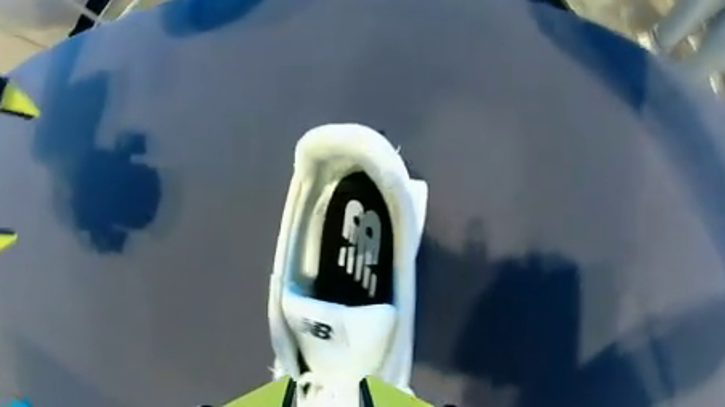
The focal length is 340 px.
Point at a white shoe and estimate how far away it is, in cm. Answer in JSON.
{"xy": [369, 337], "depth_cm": 15.9}
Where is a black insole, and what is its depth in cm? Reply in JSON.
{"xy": [358, 228], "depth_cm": 22.3}
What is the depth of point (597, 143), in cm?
22.2
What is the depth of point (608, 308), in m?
0.219
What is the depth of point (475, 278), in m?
0.246
